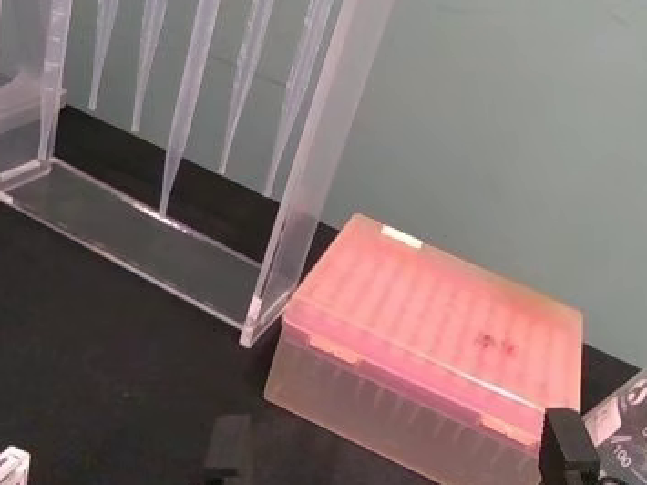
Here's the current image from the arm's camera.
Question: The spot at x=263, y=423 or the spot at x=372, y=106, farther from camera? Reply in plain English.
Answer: Of the spot at x=263, y=423 and the spot at x=372, y=106, the camera is farther from the spot at x=372, y=106.

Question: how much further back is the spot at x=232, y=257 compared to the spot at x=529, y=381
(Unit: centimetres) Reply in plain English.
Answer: Taking the spot at x=529, y=381 as the reference, the spot at x=232, y=257 is farther away by 10.3 cm.

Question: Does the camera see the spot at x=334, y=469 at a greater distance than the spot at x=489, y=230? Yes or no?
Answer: no

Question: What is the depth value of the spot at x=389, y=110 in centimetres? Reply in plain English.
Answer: Looking through the camera, the spot at x=389, y=110 is about 71.0 cm away.

